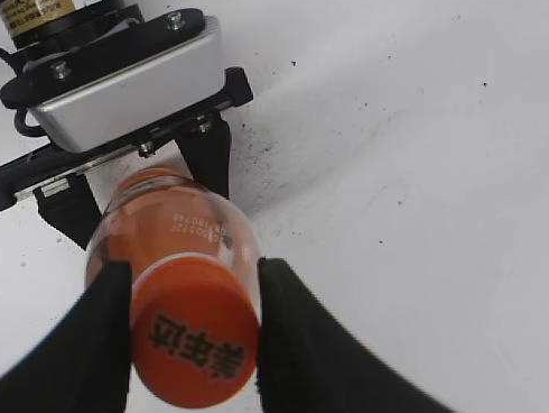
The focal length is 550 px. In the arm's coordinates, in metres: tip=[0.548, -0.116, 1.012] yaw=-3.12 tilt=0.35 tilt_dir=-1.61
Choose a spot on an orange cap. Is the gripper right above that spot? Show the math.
Orange cap: at (195, 345)
Where the gripper would land: (196, 305)
Offset right in the picture ≈ 0.000 m
Offset up in the picture ≈ -0.005 m
Picture right, in the arm's axes = (cos(yaw), sin(yaw)) = (cos(-3.12), sin(-3.12)) = (-1.000, -0.022)
Picture up, in the arm's axes = (-sin(yaw), cos(yaw)) = (0.022, -1.000)
Move = offset right × picture right + offset up × picture up = 0.000 × (-1.000, -0.022) + (-0.005) × (0.022, -1.000) = (0.000, 0.005) m
New position = tip + move = (0.548, -0.116) + (0.000, 0.005) = (0.548, -0.111) m
Distance to move = √(0.000² + 0.005²) = 0.005 m
Lined up (within 0.02 m)? 0.005 < 0.02, so yes
